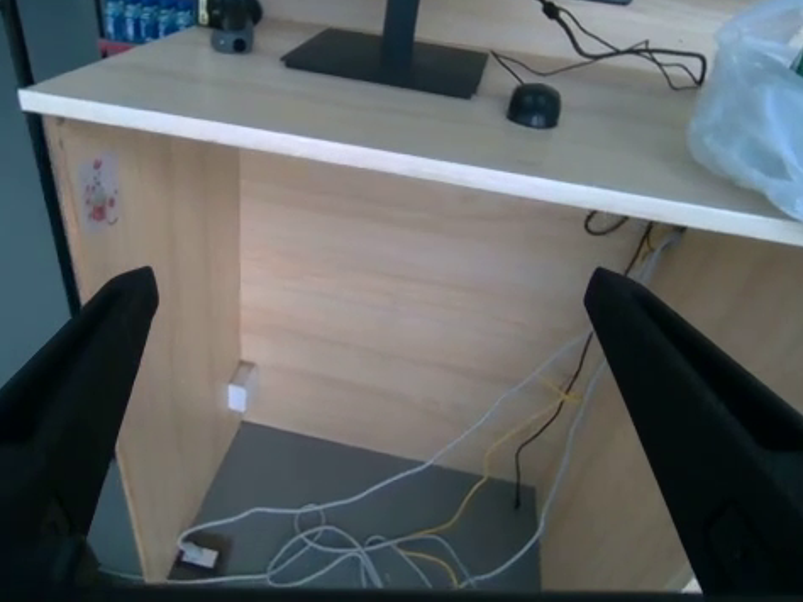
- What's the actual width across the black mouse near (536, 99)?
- Probably around 5 cm.
